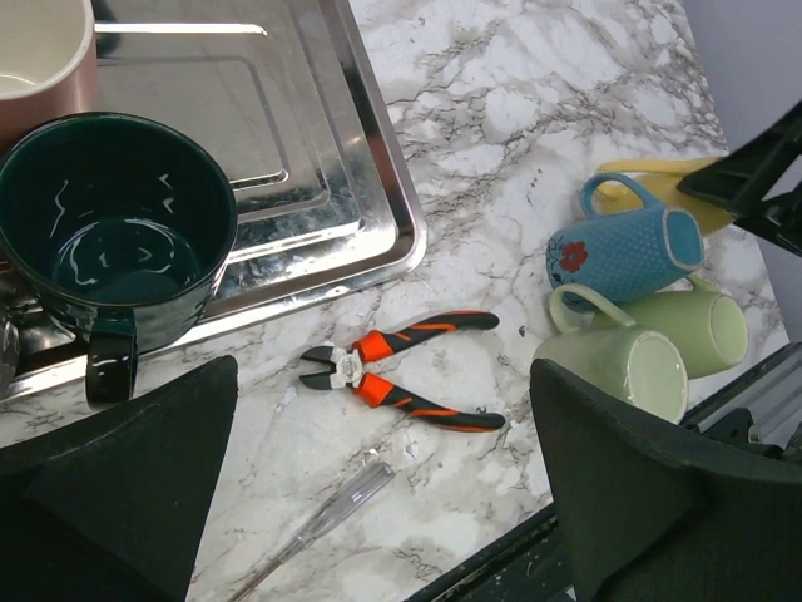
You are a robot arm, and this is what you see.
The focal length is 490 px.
Q1. If the gripper closed right now aiming at the dark green mug at column 118, row 210, on which side of the dark green mug at column 118, row 210, from the camera's view, would the gripper close, left or right?
A1. Right.

Q2. In the camera view, which side of the dark green mug at column 118, row 210, right or left, faces toward the gripper?
A2. Right.

Q3. If an outpainting tool extended the scene outward past the pink mug at column 48, row 55, away from the handle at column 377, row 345, which border would grow, right or left?
A3. Left.

Q4. Which side of the frame, left or right, would you cut away to lose the pink mug at column 48, row 55 while keeping the handle?
A4. Left.

